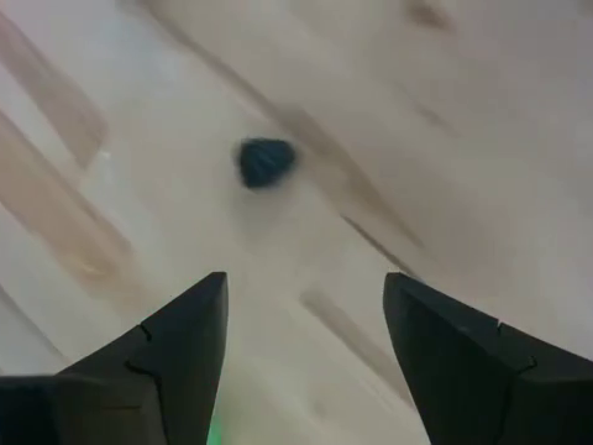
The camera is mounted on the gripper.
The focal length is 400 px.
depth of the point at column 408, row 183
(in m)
about 0.176 m
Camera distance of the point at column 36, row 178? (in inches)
about 8.7 in
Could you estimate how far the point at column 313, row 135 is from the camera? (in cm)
about 18.2 cm
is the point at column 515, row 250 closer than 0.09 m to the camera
nope
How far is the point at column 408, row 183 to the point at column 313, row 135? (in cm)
about 4.7 cm
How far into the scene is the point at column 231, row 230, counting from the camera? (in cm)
about 19.8 cm
